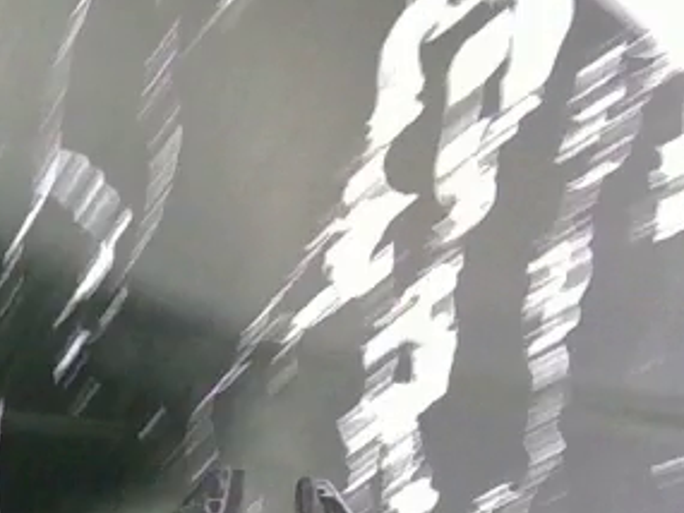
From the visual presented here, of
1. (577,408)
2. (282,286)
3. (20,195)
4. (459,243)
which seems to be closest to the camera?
(20,195)

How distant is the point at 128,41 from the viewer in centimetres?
14.8

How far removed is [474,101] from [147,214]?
7.6cm

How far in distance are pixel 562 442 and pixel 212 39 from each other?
120mm

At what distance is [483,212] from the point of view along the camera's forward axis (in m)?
0.20

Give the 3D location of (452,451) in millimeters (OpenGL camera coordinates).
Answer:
(23, -41, -192)

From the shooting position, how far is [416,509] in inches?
7.34

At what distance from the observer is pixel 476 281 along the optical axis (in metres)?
0.20

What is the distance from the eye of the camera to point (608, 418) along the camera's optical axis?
224 millimetres

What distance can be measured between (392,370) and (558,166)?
0.06 metres

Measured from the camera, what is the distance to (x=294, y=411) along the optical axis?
16.8cm

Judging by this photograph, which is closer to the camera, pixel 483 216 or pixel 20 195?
pixel 20 195

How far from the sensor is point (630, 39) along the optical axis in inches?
8.85

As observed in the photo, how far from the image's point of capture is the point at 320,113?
171 mm

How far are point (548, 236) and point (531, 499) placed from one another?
0.06 metres

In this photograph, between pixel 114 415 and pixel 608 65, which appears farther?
pixel 608 65

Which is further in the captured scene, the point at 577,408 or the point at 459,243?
the point at 577,408

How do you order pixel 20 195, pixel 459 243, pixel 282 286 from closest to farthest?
pixel 20 195, pixel 282 286, pixel 459 243

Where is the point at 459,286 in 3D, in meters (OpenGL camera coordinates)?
(0.024, -0.007, -0.193)

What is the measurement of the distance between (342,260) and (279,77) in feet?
0.11

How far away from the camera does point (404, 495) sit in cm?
18.4

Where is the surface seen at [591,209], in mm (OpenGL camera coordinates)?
(56, 10, -218)

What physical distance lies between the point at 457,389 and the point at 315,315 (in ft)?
0.13
